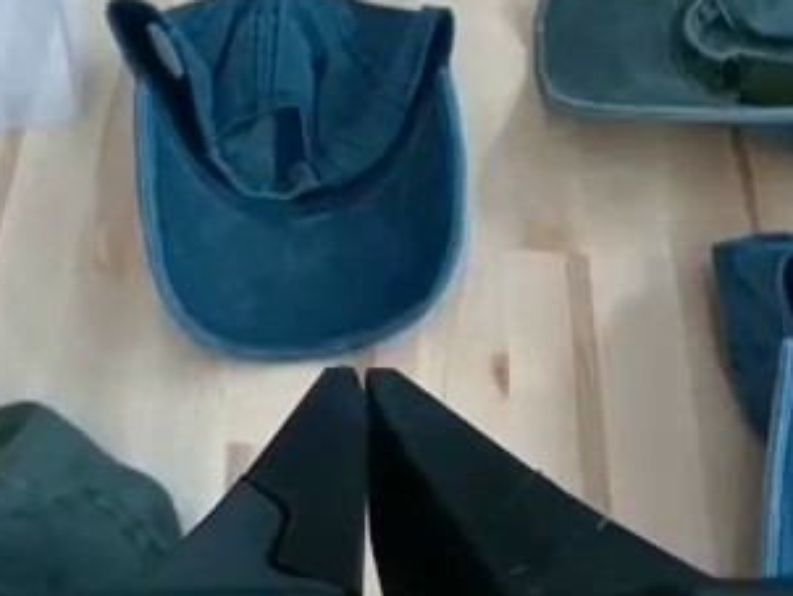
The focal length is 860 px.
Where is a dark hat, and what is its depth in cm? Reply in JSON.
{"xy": [295, 98], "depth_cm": 46.4}
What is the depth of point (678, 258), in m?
0.441
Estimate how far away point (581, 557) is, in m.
0.061
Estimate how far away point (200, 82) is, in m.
0.437
